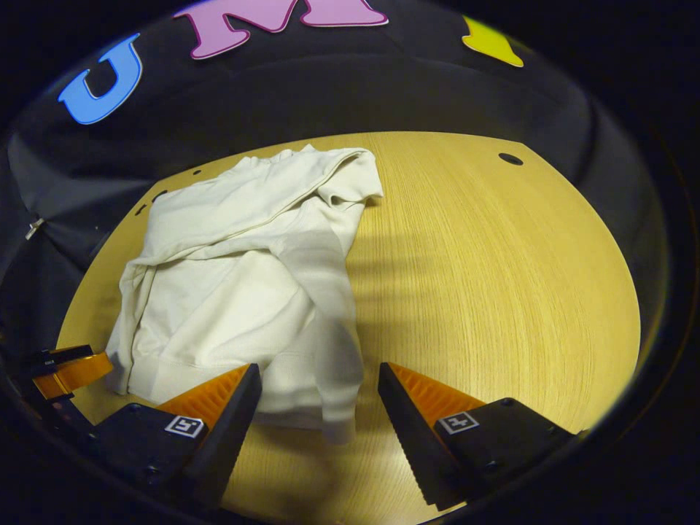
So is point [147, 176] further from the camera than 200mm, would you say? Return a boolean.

True

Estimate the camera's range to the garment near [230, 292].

Approx. 217mm.

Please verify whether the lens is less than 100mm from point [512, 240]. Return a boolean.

False

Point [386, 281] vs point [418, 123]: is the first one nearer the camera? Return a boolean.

True

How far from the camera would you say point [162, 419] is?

Approx. 48mm.

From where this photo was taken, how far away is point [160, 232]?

Approx. 275mm.

